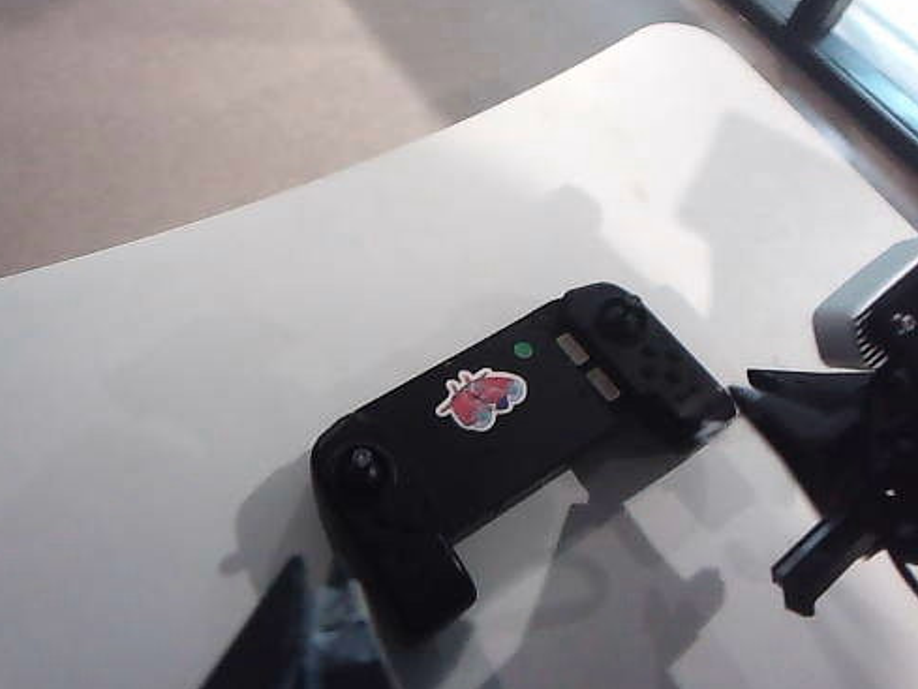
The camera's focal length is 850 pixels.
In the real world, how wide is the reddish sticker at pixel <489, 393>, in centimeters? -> 3.8
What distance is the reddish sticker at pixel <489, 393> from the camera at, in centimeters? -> 45.6
